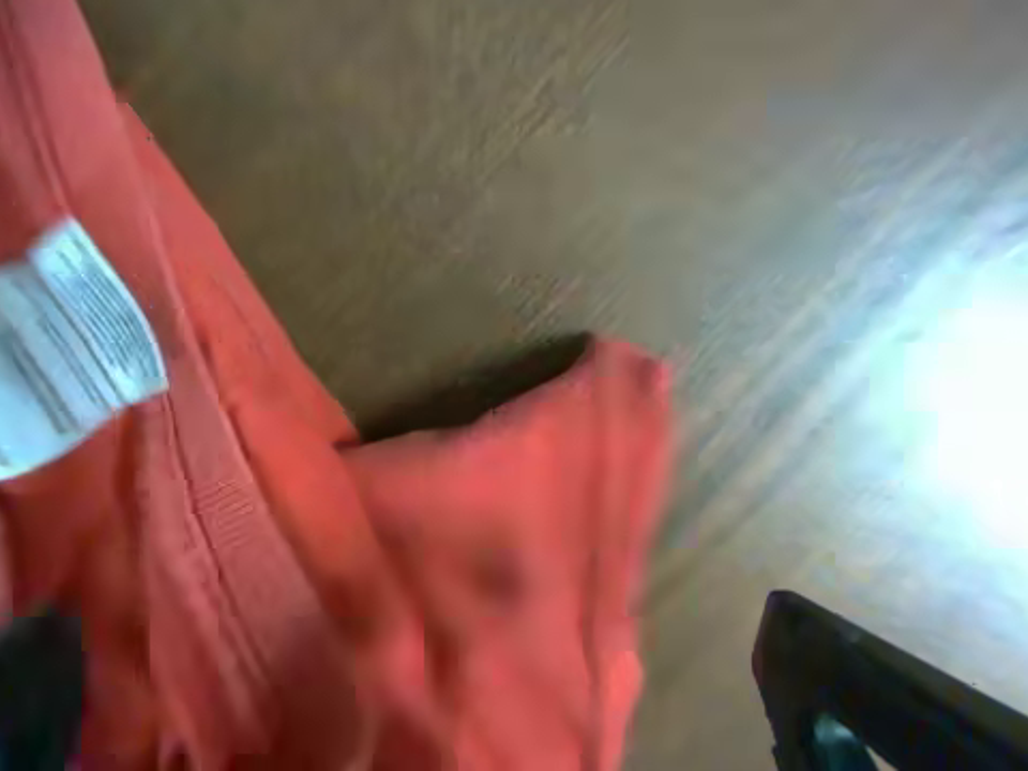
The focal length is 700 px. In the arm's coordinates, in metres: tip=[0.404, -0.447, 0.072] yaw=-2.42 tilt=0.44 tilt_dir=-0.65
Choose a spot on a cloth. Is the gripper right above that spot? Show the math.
Cloth: pixel (345, 600)
Spot straight below the gripper: (449, 523)
Error right in the image ≈ -0.022 m
Error up in the image ≈ -0.016 m
Image right, in the arm's axes = (cos(yaw), sin(yaw)) = (cos(-2.42), sin(-2.42)) = (-0.751, -0.661)
Image up, in the arm's axes = (-sin(yaw), cos(yaw)) = (0.661, -0.751)
Move = error right × image right + error up × image up = -0.022 × (-0.751, -0.661) + (-0.016) × (0.661, -0.751) = (0.006, 0.027) m
Target = tip + move = (0.404, -0.447) + (0.006, 0.027) = (0.410, -0.420) m
Distance to move = √(0.006² + 0.027²) = 0.028 m
Lined up (within 0.02 m)? 0.028 ≥ 0.02, so no
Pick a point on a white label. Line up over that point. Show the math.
White label: pixel (22, 354)
Spot straight below the gripper: (449, 523)
Error right in the image ≈ -0.080 m
Error up in the image ≈ 0.038 m
Image right, in the arm's axes = (cos(yaw), sin(yaw)) = (cos(-2.42), sin(-2.42)) = (-0.751, -0.661)
Image up, in the arm's axes = (-sin(yaw), cos(yaw)) = (0.661, -0.751)
Move = error right × image right + error up × image up = -0.080 × (-0.751, -0.661) + 0.038 × (0.661, -0.751) = (0.085, 0.024) m
Target = tip + move = (0.404, -0.447) + (0.085, 0.024) = (0.489, -0.423) m
Distance to move = √(0.085² + 0.024²) = 0.088 m
Lined up before the move (within 0.02 m)? 0.088 ≥ 0.02, so no
